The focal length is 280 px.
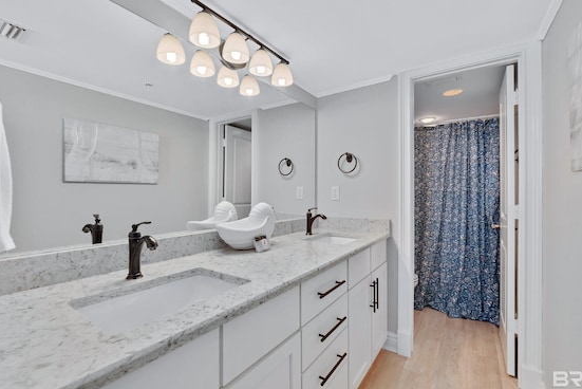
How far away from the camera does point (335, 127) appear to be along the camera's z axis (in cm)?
245

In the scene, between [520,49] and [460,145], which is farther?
[460,145]

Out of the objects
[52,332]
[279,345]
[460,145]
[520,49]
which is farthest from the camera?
[460,145]

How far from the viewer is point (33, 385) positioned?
1.44 feet

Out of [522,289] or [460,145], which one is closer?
[522,289]

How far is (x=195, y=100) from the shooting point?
1.43 meters

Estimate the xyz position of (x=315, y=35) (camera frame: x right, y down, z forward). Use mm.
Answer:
(138, -926, 1616)

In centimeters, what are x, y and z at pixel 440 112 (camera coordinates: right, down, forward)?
(154, -85, 290)

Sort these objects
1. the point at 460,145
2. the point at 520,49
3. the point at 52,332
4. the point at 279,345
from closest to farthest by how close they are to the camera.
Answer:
the point at 52,332
the point at 279,345
the point at 520,49
the point at 460,145

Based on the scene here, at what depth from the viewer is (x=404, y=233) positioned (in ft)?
6.98

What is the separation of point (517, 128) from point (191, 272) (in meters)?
2.10

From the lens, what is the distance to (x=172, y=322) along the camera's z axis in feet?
2.18

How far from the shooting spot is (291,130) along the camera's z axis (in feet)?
7.43

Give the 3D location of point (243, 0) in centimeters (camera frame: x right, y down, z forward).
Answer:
(-23, -92, 131)

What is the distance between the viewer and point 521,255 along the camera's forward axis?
5.66 feet

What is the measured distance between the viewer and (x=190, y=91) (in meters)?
1.42

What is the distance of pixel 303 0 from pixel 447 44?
1.01 m

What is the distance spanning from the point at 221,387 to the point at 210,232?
32.7 inches

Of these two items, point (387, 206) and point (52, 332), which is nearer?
point (52, 332)

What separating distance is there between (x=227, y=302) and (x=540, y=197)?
6.13 feet

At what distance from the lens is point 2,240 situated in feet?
2.25

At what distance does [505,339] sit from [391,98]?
1.94 meters

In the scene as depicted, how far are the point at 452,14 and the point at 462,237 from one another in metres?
2.23
